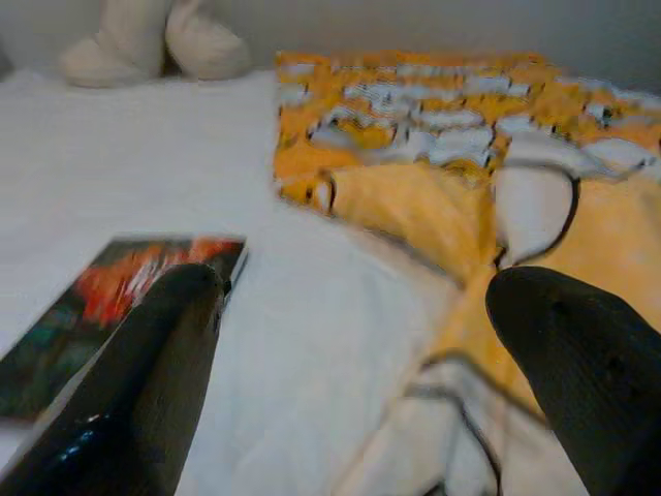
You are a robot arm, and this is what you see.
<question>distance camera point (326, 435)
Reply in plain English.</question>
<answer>Looking through the camera, point (326, 435) is about 25.4 cm away.</answer>
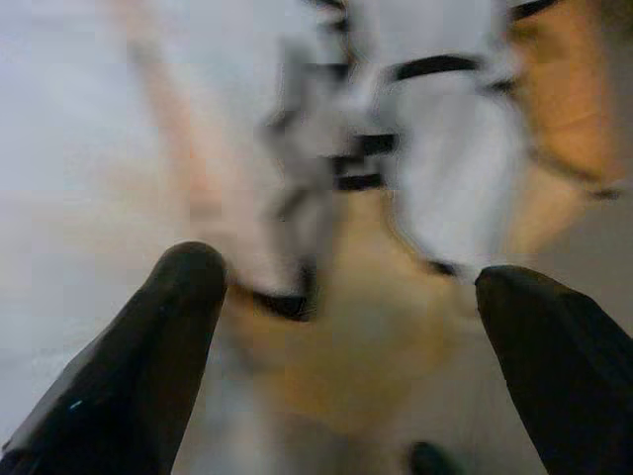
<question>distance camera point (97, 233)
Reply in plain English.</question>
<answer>Looking through the camera, point (97, 233) is about 10.9 cm away.</answer>
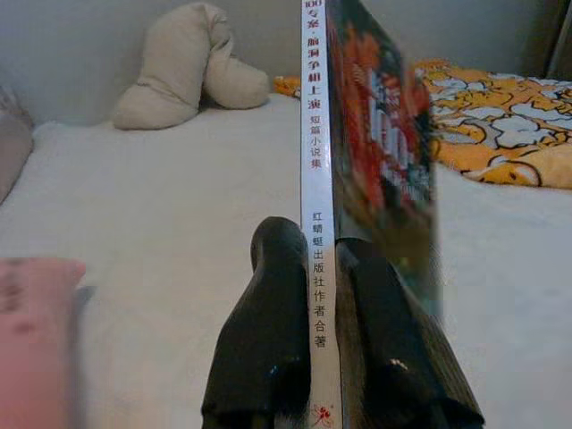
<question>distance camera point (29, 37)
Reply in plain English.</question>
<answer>Looking through the camera, point (29, 37) is about 91.9 cm away.</answer>
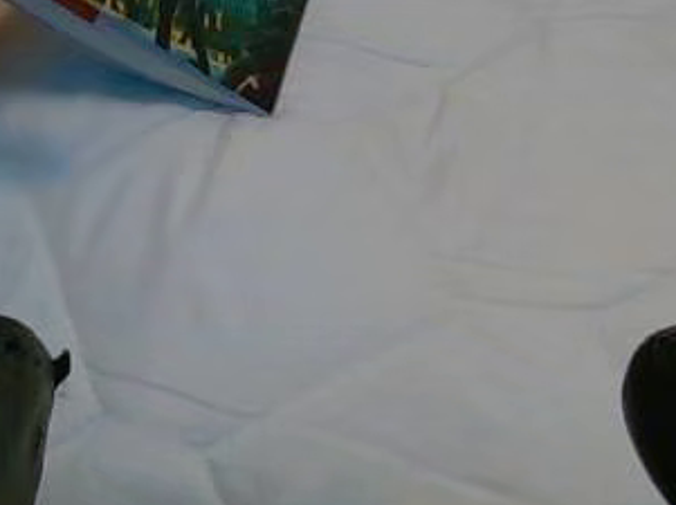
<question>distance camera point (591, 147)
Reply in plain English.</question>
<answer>Looking through the camera, point (591, 147) is about 29.1 cm away.</answer>
